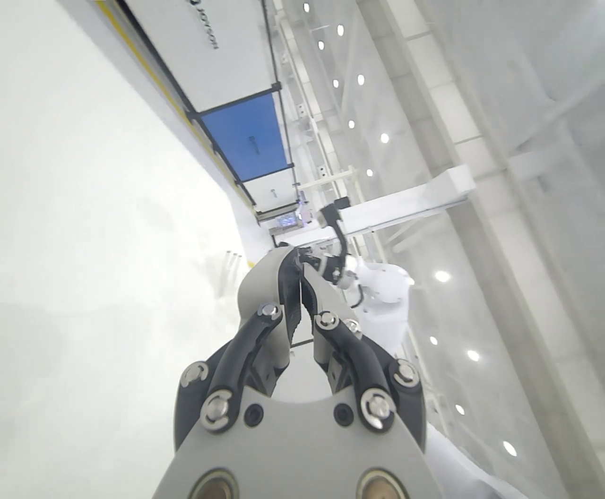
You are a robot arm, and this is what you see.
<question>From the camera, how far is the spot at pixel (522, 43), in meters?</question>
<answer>2.06 metres</answer>
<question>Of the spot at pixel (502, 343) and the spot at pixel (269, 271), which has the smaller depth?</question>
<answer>the spot at pixel (269, 271)</answer>
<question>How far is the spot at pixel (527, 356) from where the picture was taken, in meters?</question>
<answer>2.48 metres</answer>
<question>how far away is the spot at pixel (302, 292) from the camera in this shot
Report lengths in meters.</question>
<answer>0.12 metres</answer>
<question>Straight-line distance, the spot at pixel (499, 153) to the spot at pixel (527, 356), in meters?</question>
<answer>2.41 metres</answer>
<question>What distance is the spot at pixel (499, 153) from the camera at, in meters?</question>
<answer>2.47 metres</answer>
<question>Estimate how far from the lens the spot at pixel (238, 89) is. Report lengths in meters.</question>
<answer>1.59 metres</answer>
